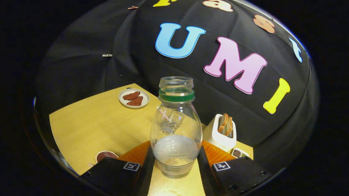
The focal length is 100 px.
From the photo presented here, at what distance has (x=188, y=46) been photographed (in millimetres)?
516

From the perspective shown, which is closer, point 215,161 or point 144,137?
point 215,161

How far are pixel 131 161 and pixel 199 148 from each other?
0.080 metres

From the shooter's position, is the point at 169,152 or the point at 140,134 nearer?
the point at 169,152

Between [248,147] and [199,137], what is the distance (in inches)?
27.37

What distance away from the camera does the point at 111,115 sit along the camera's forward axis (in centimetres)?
42.8

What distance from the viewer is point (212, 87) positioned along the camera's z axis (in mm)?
555

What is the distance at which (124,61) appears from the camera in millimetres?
751

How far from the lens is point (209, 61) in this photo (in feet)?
1.664

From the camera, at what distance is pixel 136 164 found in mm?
66

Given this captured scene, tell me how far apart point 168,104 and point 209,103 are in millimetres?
558

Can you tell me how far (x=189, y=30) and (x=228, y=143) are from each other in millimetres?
716

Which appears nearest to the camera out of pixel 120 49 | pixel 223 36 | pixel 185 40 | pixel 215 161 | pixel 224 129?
pixel 215 161

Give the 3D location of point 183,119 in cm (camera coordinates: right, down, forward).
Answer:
(0.9, 2.3, 8.8)

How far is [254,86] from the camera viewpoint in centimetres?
44.3

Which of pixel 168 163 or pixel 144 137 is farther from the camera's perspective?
pixel 144 137

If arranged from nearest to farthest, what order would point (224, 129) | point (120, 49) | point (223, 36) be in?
1. point (224, 129)
2. point (223, 36)
3. point (120, 49)

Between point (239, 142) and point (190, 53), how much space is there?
0.746 metres

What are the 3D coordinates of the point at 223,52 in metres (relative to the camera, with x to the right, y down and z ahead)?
(0.277, -0.306, 0.453)

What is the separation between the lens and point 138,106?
1.783 ft

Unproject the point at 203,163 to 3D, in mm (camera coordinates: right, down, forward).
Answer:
(29, 77, 76)

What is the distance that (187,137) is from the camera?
8.9 cm

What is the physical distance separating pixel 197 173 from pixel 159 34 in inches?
36.33
